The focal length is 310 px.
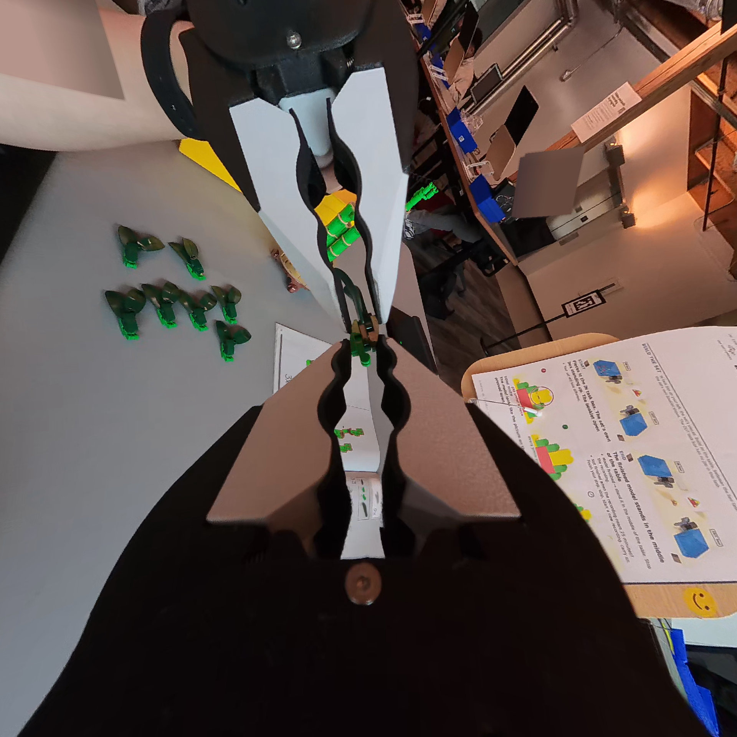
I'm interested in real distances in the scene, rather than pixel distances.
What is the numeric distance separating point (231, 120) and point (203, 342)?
262 mm

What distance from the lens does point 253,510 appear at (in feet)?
0.214

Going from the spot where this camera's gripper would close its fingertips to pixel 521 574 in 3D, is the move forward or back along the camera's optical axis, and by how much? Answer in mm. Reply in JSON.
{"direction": "back", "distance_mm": 98}

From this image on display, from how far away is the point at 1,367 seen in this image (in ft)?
0.739

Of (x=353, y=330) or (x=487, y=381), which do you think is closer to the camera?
(x=353, y=330)

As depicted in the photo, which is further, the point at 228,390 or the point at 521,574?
the point at 228,390

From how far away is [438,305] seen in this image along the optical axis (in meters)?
2.565

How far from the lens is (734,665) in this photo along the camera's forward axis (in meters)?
1.709

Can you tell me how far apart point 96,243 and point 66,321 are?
9.2 cm

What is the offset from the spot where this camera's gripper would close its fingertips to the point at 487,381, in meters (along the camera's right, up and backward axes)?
(0.188, -0.034, -0.331)

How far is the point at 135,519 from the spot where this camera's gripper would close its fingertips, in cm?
24.7

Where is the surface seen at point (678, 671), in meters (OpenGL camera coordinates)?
(1.165, -1.139, -1.164)

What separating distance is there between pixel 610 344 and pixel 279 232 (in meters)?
0.488

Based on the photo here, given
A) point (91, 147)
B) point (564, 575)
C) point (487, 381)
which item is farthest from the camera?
point (487, 381)

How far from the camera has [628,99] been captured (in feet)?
8.420

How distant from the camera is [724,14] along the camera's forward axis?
2073 mm

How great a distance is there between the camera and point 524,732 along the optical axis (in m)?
0.037

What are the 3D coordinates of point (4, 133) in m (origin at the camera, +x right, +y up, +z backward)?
(-0.254, 0.164, -0.216)

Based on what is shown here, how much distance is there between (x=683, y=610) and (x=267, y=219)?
52.7 cm

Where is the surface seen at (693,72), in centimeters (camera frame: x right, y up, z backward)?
(250.0, 227.6, -237.6)

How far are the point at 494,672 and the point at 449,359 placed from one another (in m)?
2.644

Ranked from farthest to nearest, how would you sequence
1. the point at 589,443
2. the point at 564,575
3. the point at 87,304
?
the point at 589,443
the point at 87,304
the point at 564,575

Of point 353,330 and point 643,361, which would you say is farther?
point 643,361

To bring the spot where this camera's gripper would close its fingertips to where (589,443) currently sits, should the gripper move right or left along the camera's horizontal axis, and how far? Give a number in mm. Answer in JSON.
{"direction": "right", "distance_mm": 293}

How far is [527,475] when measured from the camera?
0.072m

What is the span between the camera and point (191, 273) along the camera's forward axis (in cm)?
36.1

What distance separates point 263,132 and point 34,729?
168 millimetres
